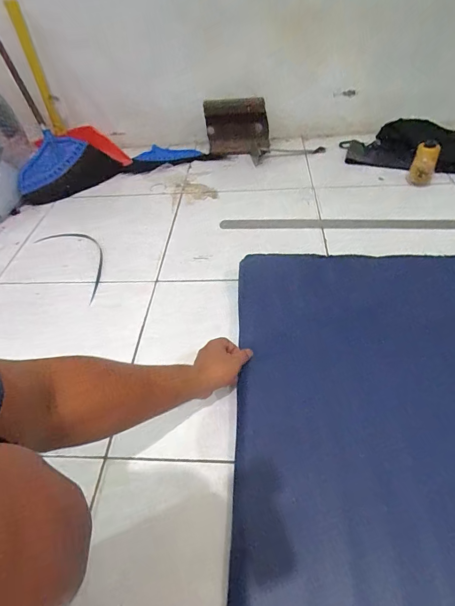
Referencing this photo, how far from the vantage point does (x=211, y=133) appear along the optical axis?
4.375 feet

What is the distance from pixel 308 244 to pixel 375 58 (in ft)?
2.66

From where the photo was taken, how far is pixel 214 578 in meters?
0.43

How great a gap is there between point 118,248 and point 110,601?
0.74 m

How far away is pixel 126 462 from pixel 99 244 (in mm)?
616

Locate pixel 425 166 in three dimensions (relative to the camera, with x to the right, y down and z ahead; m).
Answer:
(0.542, -0.375, 0.972)

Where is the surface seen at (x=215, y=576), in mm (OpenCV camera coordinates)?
(-15, 334, 433)

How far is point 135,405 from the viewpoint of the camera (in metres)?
0.42

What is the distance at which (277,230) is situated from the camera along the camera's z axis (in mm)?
927

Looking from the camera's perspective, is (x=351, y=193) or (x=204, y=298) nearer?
(x=204, y=298)

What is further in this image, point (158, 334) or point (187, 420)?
point (158, 334)

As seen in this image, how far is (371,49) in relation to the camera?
1.18 meters

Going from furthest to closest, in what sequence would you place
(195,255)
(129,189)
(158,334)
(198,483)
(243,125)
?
(243,125) > (129,189) > (195,255) > (158,334) > (198,483)

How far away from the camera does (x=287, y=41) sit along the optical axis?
1.21 meters

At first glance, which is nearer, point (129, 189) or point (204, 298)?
point (204, 298)

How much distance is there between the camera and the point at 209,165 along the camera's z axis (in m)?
1.25

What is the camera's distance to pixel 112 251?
94.1 centimetres

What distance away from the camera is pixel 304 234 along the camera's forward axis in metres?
0.90

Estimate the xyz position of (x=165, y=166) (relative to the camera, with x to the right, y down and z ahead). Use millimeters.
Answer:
(-220, -487, 1264)

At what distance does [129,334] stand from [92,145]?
78.1cm

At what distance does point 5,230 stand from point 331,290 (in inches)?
36.07

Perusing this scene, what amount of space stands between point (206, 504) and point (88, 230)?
2.586 feet

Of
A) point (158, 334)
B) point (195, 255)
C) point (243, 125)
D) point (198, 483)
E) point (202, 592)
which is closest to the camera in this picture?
point (202, 592)
